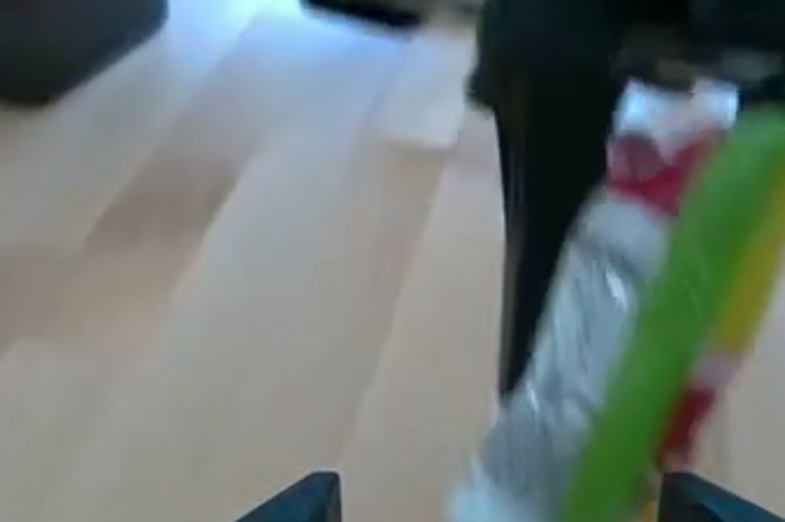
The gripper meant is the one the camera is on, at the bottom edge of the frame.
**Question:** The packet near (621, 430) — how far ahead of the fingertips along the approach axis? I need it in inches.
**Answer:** 1.2 in.

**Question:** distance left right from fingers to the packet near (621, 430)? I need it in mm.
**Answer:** Right: 25 mm.

